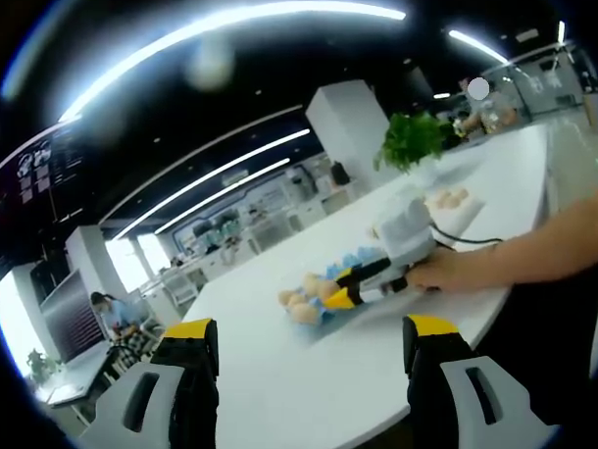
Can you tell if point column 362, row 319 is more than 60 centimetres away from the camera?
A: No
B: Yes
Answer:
A
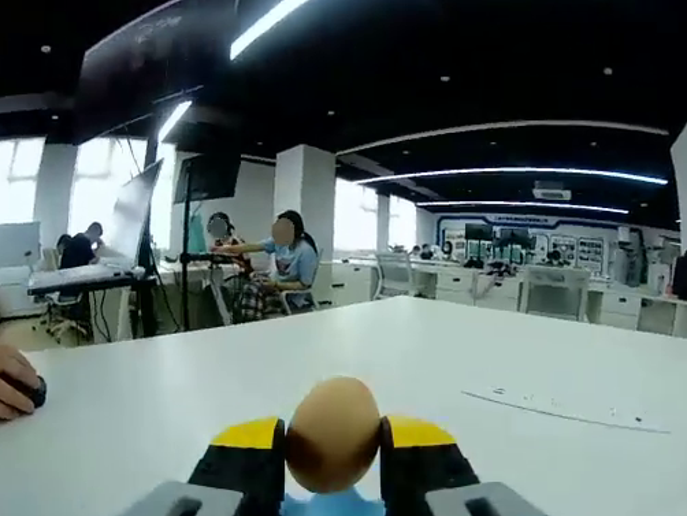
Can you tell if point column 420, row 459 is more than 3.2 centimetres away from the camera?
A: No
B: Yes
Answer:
B
